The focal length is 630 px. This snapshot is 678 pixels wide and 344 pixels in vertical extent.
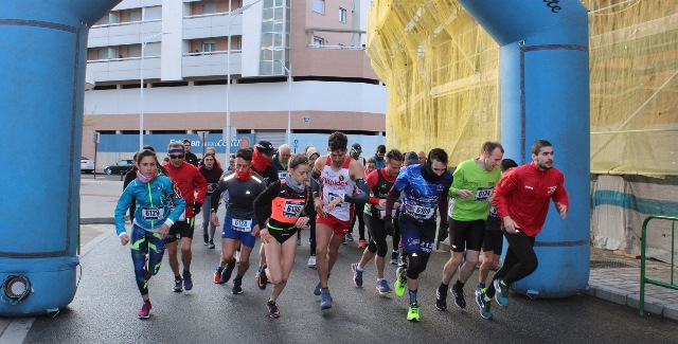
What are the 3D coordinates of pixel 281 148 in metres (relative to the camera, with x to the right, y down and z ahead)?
(-1.03, -0.42, 11.21)

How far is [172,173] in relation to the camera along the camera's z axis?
8.44 metres

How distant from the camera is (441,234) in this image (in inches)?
306

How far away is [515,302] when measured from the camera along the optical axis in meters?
7.43

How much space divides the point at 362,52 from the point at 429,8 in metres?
34.4

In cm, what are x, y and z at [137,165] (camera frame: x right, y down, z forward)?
(-221, -7, 687)

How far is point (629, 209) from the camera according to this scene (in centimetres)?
1060

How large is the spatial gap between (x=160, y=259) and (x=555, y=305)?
451 centimetres

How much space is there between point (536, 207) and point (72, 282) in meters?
4.87

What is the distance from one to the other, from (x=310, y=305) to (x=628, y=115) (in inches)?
255

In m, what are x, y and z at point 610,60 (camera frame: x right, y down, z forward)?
(4.67, -1.91, 10.79)

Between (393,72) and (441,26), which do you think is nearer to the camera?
(441,26)

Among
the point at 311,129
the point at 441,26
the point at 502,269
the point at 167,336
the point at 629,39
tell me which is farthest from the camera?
the point at 311,129

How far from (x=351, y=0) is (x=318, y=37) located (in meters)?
5.38

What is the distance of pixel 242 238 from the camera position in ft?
26.1

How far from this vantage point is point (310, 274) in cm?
923

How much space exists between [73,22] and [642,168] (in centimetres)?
847

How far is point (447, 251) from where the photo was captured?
11766 millimetres

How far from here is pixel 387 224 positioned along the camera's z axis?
6855 mm

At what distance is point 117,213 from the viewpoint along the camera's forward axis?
643cm

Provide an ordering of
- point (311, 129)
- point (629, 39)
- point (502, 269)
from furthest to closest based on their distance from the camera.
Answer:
point (311, 129) → point (629, 39) → point (502, 269)

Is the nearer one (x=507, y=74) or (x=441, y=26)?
(x=507, y=74)

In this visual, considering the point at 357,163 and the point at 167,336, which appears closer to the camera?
the point at 167,336
